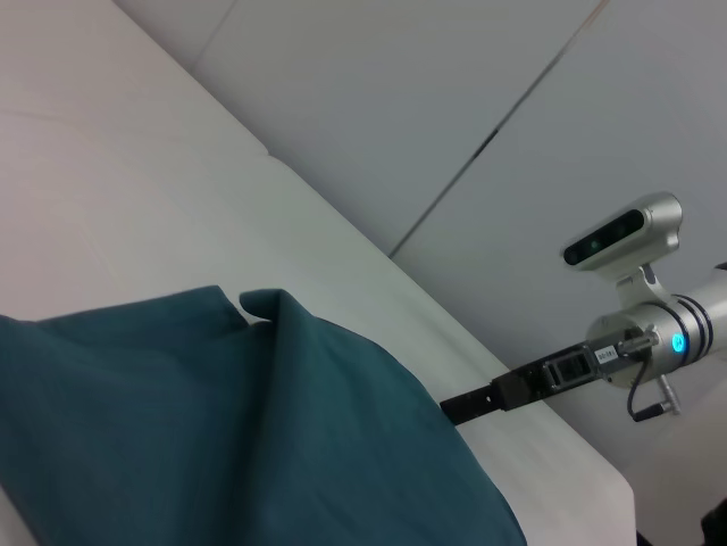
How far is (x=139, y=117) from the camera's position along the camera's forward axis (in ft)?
2.218

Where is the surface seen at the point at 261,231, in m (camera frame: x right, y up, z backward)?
(-0.088, 0.043, -0.645)

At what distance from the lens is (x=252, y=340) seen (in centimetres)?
42.2

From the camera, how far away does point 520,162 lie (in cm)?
82.6

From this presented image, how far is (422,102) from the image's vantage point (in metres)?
0.859

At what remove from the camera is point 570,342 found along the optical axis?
83.0cm

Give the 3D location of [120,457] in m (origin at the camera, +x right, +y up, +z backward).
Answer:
(-0.103, -0.079, -0.306)

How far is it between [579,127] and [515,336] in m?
0.257

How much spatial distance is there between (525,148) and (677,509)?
6.555ft

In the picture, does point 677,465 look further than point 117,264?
Yes

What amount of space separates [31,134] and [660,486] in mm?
2390

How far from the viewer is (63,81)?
62.3 centimetres

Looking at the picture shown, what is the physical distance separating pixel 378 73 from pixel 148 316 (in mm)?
566

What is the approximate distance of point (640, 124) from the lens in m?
0.778

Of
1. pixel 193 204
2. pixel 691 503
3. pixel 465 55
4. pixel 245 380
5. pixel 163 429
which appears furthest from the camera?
pixel 691 503

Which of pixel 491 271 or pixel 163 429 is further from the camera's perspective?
pixel 491 271

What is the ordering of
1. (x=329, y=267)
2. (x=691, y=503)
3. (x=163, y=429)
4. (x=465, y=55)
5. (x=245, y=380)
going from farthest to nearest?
1. (x=691, y=503)
2. (x=465, y=55)
3. (x=329, y=267)
4. (x=245, y=380)
5. (x=163, y=429)

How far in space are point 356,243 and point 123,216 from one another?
0.362m

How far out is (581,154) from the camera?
0.802 metres

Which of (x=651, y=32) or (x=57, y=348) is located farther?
(x=651, y=32)

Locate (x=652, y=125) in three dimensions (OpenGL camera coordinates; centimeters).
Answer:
(32.8, 16.9, -77.3)

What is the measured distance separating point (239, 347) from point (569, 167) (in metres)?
0.536

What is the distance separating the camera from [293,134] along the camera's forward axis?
0.922 m
